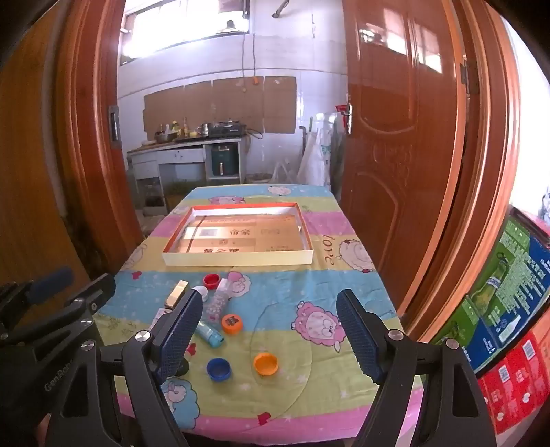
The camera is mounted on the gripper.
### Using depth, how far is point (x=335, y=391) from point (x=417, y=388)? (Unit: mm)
116 mm.

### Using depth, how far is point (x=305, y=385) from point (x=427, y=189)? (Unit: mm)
593 mm.

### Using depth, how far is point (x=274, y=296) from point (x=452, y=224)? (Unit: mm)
530 mm.

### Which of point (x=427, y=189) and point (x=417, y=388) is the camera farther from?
Point (x=427, y=189).

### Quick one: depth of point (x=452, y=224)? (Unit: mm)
432 mm.

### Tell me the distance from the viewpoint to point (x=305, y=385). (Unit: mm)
205 mm.

